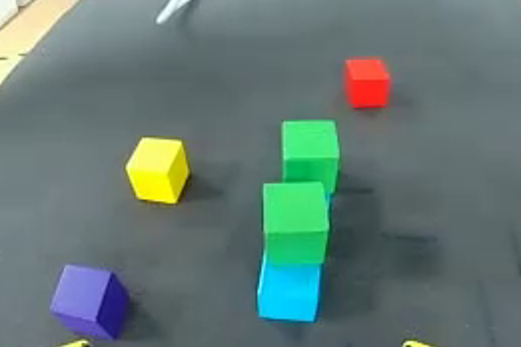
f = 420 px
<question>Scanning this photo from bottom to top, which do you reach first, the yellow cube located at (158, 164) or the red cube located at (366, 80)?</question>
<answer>the yellow cube</answer>
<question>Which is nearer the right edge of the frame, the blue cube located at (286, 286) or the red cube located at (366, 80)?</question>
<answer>the red cube</answer>
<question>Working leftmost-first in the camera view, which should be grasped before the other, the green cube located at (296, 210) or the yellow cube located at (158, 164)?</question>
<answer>the yellow cube</answer>
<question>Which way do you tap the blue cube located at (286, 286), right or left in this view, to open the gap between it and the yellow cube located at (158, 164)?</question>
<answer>right</answer>
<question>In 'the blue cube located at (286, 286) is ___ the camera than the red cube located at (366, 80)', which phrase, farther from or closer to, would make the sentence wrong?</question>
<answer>farther from</answer>
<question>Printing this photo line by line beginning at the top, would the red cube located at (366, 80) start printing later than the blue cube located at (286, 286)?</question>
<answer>no</answer>
